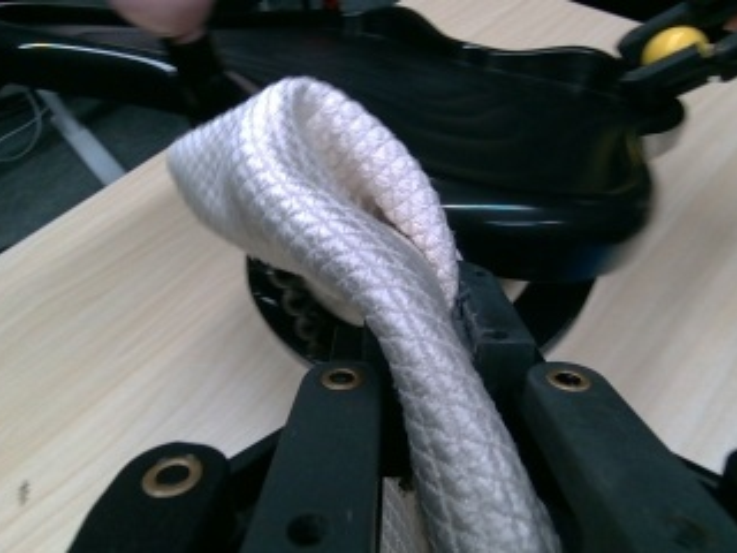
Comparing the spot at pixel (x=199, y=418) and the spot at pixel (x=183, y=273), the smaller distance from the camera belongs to the spot at pixel (x=199, y=418).
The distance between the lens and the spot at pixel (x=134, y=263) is 42 cm.
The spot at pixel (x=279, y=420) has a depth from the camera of 33 cm.
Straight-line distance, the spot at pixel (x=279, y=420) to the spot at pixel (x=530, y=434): 27 cm.
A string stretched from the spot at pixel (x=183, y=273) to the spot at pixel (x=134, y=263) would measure 5 cm.
